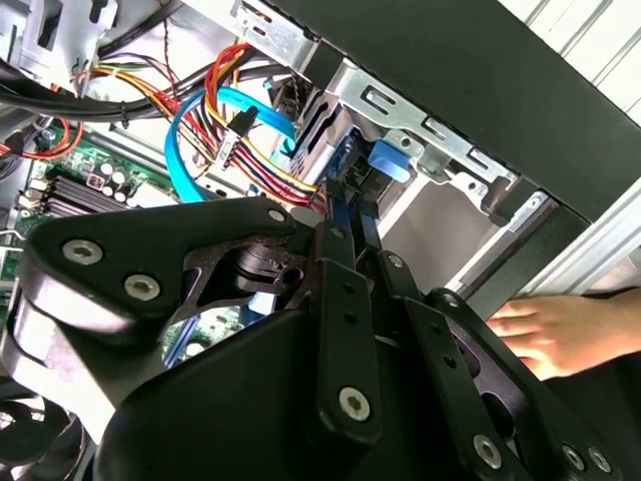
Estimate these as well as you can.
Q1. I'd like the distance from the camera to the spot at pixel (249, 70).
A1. Close to 21.3 cm.

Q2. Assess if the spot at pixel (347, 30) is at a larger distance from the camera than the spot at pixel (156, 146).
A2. no

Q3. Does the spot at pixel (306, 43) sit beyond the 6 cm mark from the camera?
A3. yes

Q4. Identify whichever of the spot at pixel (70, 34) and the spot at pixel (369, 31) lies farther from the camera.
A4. It's the spot at pixel (70, 34).

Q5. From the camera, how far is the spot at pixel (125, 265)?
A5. 7.1 cm, roughly.

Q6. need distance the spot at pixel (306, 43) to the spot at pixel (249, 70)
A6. That's roughly 10.1 cm.

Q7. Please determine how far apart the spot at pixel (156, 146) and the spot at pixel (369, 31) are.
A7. ~22.9 cm

